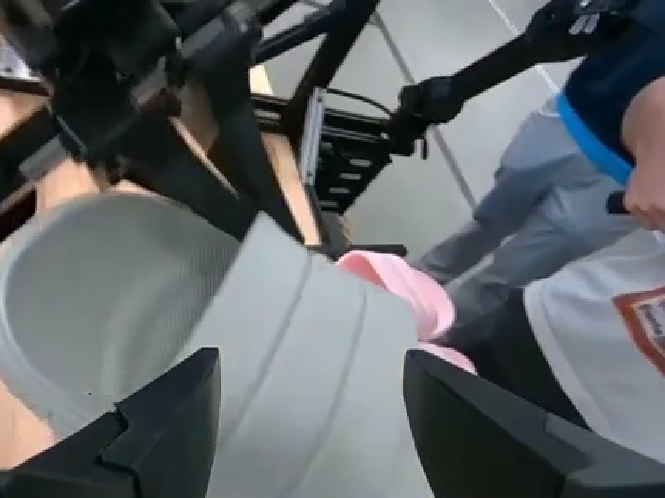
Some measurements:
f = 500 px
Distance the end effector must still advance to come level with the strap @ (x=303, y=363)? Roughly is fine. Don't use digits.
three centimetres
Does the extended centerline of the gripper come within 3 centimetres of the strap @ (x=303, y=363)?
yes
